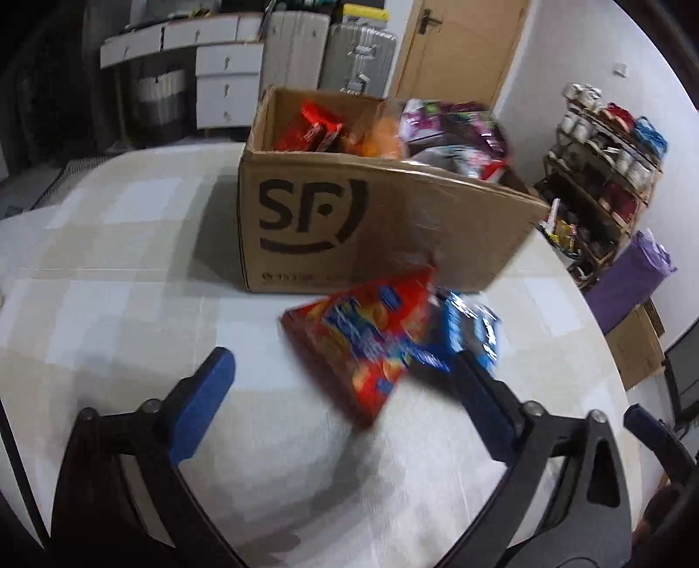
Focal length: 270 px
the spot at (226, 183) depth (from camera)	28.4 centimetres
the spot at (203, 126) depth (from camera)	130.8 centimetres
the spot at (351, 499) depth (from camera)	11.4 centimetres
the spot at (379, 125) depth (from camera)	21.9 centimetres
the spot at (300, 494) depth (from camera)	11.2 centimetres
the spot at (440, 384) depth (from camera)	17.4 centimetres
